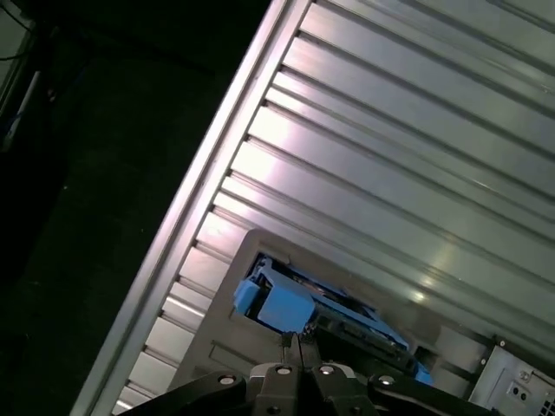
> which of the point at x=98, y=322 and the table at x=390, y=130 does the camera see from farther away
the point at x=98, y=322
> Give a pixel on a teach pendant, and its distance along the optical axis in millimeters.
I don't see any teach pendant in this image.
